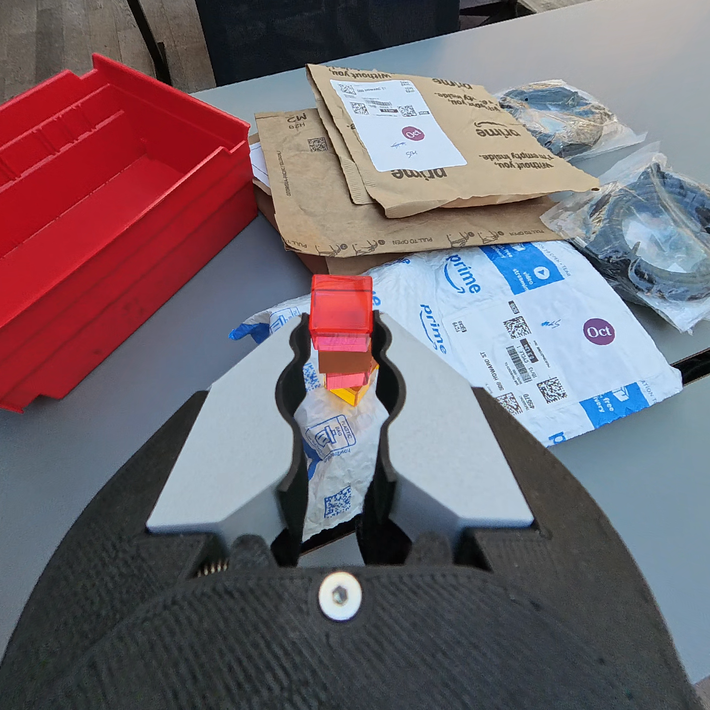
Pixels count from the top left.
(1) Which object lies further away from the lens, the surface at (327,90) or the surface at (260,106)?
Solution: surface at (260,106)
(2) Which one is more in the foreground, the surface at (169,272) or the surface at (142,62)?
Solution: surface at (169,272)
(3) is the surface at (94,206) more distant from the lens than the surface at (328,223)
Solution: yes
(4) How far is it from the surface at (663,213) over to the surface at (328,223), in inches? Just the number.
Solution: 12.7
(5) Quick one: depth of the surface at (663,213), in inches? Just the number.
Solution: 13.6
